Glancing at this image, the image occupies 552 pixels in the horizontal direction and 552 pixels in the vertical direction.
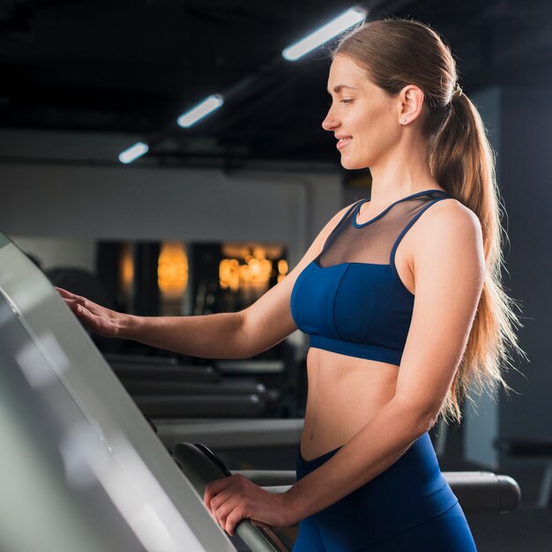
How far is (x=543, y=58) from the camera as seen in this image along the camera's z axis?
573cm

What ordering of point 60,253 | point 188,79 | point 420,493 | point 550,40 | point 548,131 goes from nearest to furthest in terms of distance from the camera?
1. point 420,493
2. point 550,40
3. point 548,131
4. point 188,79
5. point 60,253

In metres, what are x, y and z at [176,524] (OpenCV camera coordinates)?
(-0.07, 0.17, 0.55)

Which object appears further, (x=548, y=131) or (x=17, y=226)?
(x=17, y=226)

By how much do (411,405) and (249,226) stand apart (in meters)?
9.98

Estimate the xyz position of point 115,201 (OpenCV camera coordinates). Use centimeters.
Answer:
(-203, -94, 1025)

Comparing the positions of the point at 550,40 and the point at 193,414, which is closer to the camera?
the point at 193,414

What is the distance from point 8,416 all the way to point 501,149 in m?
6.15

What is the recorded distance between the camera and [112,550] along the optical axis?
1.89 ft

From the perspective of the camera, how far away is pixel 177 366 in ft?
14.8

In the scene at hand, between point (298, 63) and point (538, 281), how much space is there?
2.54 m

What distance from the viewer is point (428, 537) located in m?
1.02

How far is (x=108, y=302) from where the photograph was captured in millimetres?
5910

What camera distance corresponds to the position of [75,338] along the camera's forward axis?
0.60m

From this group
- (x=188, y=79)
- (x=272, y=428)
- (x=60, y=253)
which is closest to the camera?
(x=272, y=428)

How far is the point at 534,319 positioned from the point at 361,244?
5466mm

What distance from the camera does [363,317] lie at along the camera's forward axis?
983 millimetres

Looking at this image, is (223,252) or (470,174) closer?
(470,174)

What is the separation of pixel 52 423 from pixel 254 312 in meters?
0.70

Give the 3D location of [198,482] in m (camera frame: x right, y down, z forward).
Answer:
(-0.10, 0.26, 1.01)

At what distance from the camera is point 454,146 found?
1114 mm

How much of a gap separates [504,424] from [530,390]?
1.13 ft

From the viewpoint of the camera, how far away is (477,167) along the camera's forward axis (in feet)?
3.69
